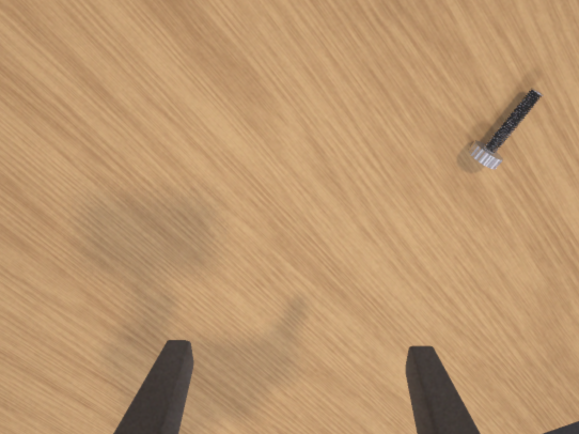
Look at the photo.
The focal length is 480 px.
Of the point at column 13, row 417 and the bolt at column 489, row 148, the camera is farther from the point at column 13, row 417.
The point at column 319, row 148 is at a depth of 21.8 cm.
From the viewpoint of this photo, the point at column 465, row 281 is 25.8 cm away.
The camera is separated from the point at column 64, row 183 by 23.3 cm.
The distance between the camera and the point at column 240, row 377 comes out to 30.8 cm.
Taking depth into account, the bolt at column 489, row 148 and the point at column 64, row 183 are 19.7 cm apart.
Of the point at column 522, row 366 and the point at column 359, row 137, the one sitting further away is the point at column 522, row 366.
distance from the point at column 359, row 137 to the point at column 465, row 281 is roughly 10.4 cm
